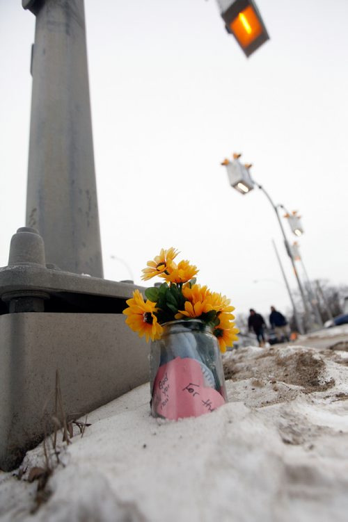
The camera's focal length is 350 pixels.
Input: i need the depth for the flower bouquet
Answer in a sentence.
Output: The flower bouquet lies at roughly 447 mm from the camera.
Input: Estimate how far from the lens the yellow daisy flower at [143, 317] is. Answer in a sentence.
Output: The camera is separated from the yellow daisy flower at [143, 317] by 471 mm.
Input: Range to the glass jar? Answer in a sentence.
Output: The estimated depth of the glass jar from the camera is 423 mm.
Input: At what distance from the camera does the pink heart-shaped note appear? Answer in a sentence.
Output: In camera coordinates, the pink heart-shaped note has a depth of 412 mm.
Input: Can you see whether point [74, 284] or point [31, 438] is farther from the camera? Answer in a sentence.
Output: Between point [74, 284] and point [31, 438], the one lying at greater depth is point [74, 284].
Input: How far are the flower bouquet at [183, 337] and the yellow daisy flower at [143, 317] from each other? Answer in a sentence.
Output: The vector from the flower bouquet at [183, 337] to the yellow daisy flower at [143, 317] has a length of 63 mm.
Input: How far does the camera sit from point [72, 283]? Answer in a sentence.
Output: In this image, the depth of point [72, 283] is roughly 551 mm.
